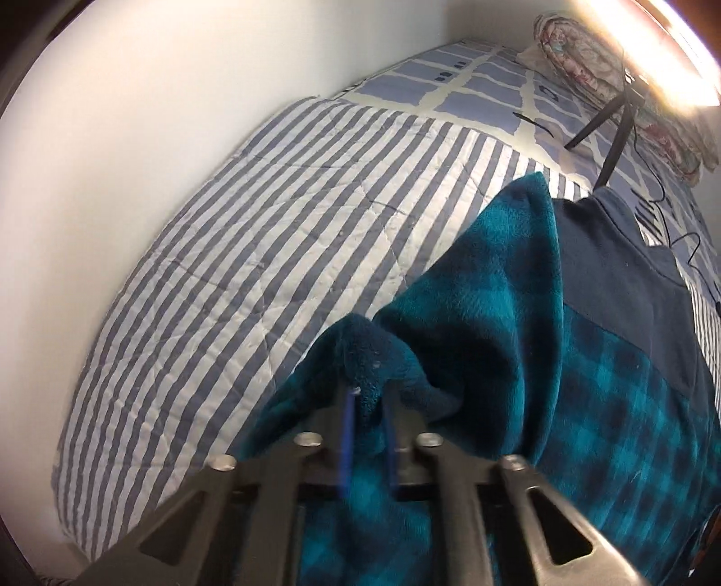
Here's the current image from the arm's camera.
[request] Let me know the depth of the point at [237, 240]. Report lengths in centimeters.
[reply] 21.1 centimeters
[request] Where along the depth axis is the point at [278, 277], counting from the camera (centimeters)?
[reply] 19.5 centimeters
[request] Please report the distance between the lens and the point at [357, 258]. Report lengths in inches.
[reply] 7.6 inches
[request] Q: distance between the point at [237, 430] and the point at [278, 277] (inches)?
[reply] 4.3 inches
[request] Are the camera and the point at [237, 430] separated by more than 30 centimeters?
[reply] no
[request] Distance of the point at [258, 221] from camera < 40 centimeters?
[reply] yes
